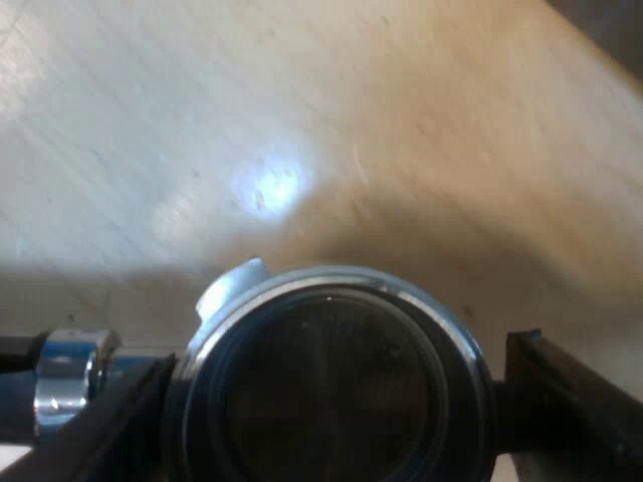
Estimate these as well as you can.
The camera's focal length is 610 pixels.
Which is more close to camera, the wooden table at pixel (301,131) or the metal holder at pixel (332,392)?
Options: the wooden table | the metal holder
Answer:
the metal holder
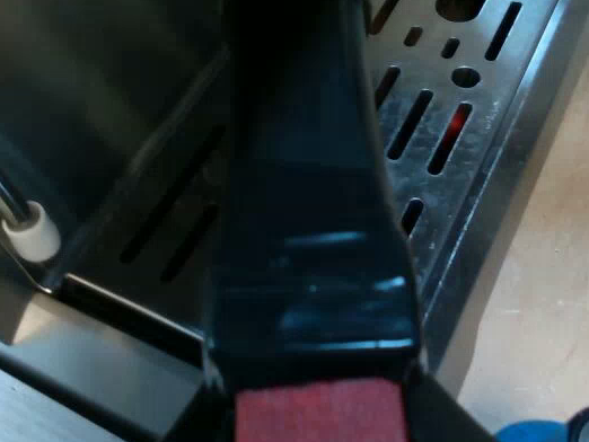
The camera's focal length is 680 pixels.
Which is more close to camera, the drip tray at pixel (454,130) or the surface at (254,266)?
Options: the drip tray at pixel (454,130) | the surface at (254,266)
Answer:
the surface at (254,266)
